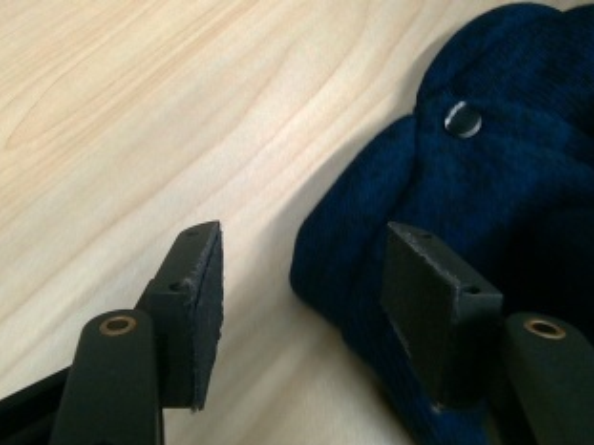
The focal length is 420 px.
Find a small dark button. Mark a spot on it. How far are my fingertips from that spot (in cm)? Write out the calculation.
Where the fingertips would meet: pixel (302, 256), depth ~ 11.4 cm
Small dark button: pixel (463, 119), depth ~ 14.6 cm
Forward = object depth - fingertip depth = 14.6 - 11.4 = 3.2 cm
Right of the fingertips ~ 6.0 cm
Down from the fingertips ~ -4.7 cm
Distance = sqrt(forward**2 + right**2 + down**2) = sqrt(3.2**2 + 6.0**2 + (-4.7)**2) = 8.3 cm
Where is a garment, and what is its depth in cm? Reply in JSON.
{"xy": [541, 195], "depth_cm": 12.5}
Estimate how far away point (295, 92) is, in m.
0.169
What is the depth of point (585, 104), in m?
0.152
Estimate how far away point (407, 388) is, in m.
0.104
